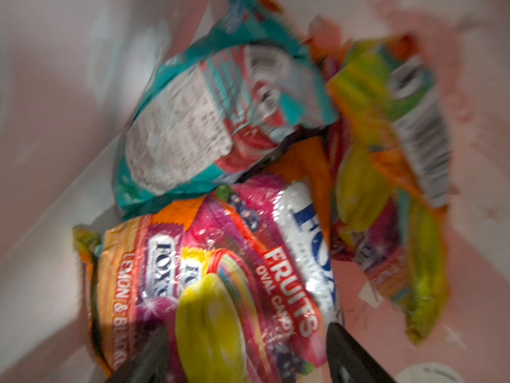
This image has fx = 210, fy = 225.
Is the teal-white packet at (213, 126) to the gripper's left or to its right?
Looks like left.
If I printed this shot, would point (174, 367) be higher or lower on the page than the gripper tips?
Point (174, 367) is lower in the shot.
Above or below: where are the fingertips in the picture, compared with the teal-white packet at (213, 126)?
The fingertips appear below the teal-white packet at (213, 126) in the picture.
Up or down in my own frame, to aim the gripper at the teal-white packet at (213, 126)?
Shift up.
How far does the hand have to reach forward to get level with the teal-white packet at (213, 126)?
Around 50 millimetres forward.
